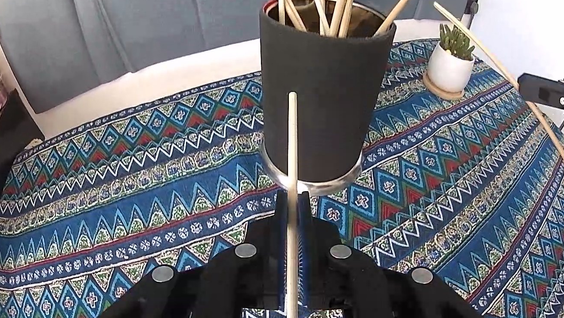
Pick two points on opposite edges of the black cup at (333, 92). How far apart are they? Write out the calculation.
Actual span ≈ 9.4 cm
Endpoints: (263, 90), (377, 94)
Span in the image = √((377 - 263)² + (94 - 90)²) = 114 px
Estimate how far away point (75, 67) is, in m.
0.345
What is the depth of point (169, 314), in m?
0.054
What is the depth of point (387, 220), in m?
0.243
